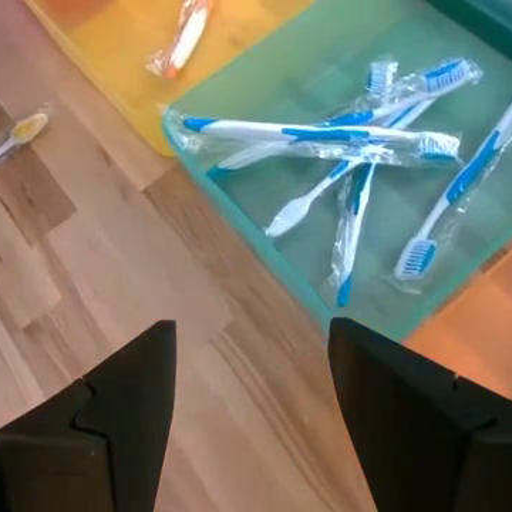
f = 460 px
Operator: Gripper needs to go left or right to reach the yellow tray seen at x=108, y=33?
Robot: left
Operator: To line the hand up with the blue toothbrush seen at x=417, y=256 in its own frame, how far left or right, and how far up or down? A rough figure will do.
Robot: 11 centimeters to the right, then 4 centimeters down
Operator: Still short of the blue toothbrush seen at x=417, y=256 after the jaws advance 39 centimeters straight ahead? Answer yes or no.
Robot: no
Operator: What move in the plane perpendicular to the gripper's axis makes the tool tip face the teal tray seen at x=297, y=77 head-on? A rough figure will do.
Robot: 5 centimeters to the right, then 6 centimeters up
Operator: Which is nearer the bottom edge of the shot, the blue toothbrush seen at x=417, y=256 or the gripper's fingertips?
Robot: the gripper's fingertips
